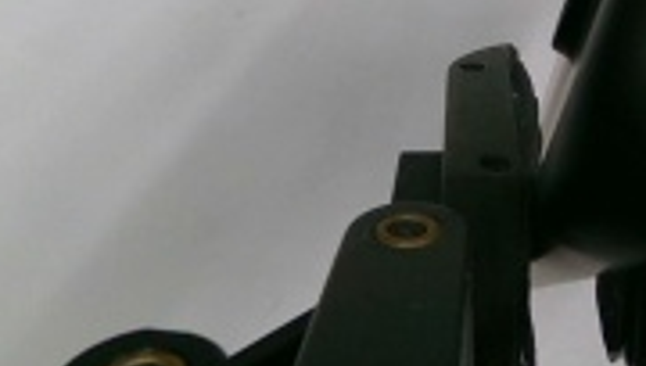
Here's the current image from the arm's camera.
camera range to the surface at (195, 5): 257 millimetres
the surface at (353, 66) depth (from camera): 257 millimetres
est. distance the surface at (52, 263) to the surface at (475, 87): 164 millimetres
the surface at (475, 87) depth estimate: 108 millimetres
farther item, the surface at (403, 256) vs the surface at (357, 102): the surface at (357, 102)
